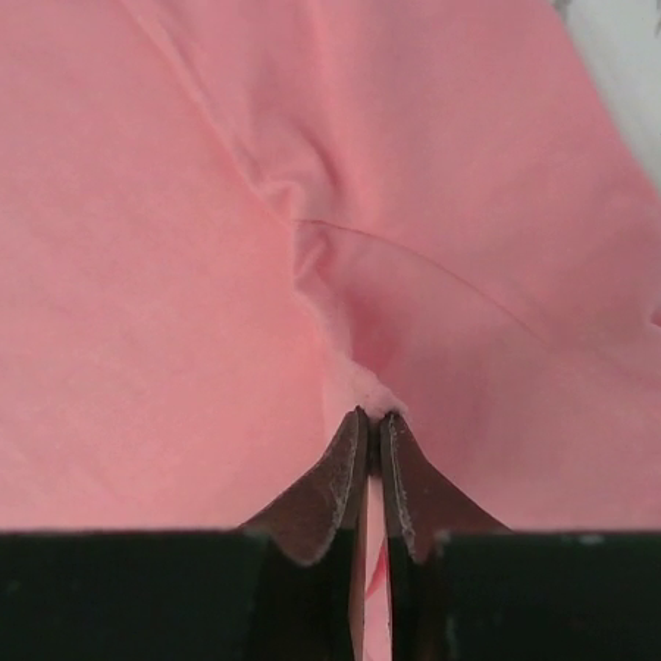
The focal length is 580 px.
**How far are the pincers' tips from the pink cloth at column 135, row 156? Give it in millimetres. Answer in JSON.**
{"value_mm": 112}

